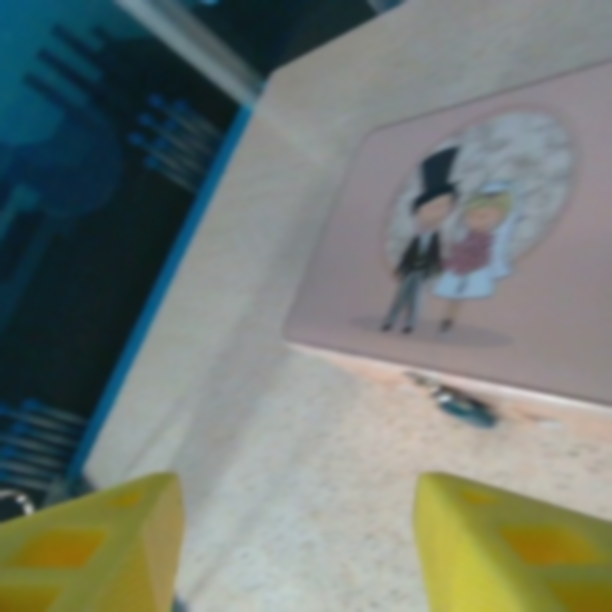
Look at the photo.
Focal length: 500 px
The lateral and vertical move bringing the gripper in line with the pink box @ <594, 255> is 0.128 metres right and 0.000 metres up.
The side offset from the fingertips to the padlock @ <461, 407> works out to 0.092 metres right.
